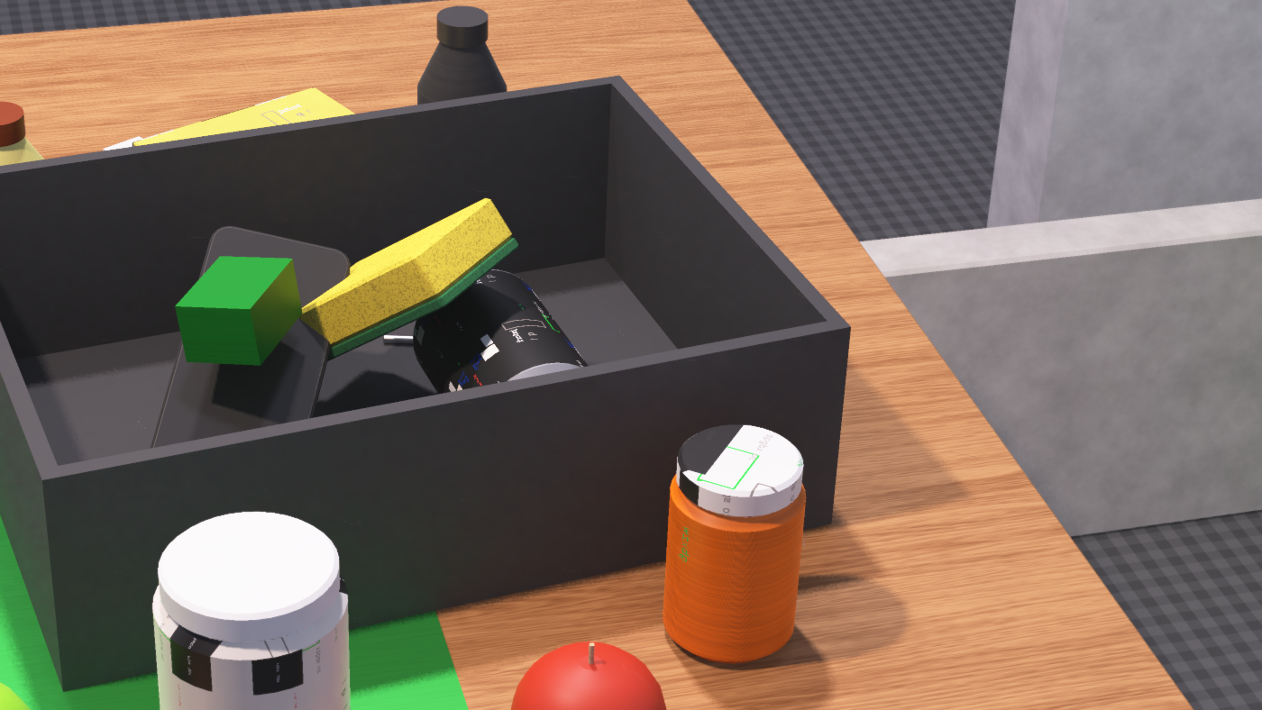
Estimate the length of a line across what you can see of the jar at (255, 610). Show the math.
True span ≈ 8.0 cm
Edges: (153, 610), (347, 610)
Apparent span = 347 − 153 = 194 px
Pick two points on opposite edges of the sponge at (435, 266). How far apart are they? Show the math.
True span ≈ 11.5 cm
Edges: (313, 328), (508, 230)
Apparent span = √((508 − 313)² + (328 − 230)²) = 218 px
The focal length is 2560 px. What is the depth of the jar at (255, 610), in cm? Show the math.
Depth = focal length × true span / apparent span = 2560 × 8.0 / 194 = 105.6 cm
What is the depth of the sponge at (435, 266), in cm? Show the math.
Depth = focal length × true span / apparent span = 2560 × 11.5 / 218 = 135.0 cm
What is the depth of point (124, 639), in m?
1.192
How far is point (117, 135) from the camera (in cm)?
167.3
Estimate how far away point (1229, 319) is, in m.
2.733
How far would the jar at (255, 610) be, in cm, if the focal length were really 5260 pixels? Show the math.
Depth = focal length × true span / apparent span = 5260 × 8.0 / 194 = 216.9 cm
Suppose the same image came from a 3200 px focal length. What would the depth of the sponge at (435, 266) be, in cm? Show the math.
Depth = focal length × true span / apparent span = 3200 × 11.5 / 218 = 168.8 cm
